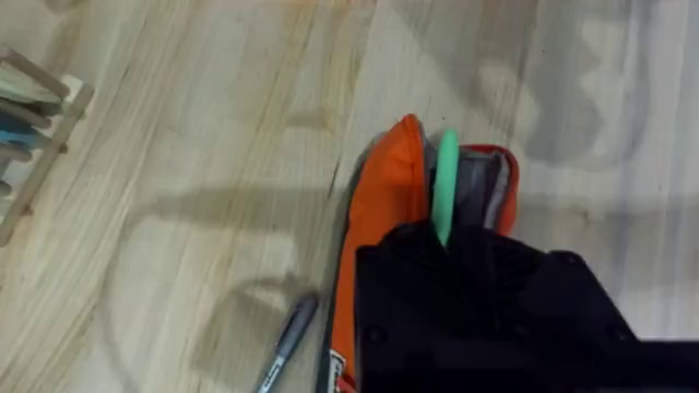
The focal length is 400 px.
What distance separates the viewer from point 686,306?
1.083 feet

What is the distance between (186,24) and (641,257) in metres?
0.413

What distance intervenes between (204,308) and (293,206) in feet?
0.312

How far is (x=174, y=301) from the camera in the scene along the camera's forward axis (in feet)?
0.918

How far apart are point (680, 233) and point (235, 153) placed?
0.375 meters

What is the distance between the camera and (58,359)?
10.47 inches

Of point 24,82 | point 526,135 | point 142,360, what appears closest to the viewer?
point 24,82

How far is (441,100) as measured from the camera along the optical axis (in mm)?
325

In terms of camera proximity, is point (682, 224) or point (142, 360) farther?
point (682, 224)

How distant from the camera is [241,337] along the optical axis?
0.282 metres

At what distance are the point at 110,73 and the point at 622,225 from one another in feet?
1.386

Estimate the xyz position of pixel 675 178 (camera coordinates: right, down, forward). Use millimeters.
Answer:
(285, -19, 344)

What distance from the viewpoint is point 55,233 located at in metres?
0.276

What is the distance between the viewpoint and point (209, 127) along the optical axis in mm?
299

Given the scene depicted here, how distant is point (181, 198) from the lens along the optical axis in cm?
29.0

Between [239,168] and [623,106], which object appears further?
[623,106]

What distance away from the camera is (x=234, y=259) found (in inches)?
11.36

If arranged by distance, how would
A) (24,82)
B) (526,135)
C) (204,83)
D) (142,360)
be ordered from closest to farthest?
(24,82) → (142,360) → (204,83) → (526,135)

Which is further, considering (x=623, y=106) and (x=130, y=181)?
(x=623, y=106)

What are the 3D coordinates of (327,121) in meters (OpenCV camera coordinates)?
(-0.015, -0.062, 0.311)

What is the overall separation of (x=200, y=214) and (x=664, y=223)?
0.380 metres

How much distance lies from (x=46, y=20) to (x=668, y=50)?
0.518m

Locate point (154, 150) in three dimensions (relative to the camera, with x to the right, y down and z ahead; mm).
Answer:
(-141, -37, 292)
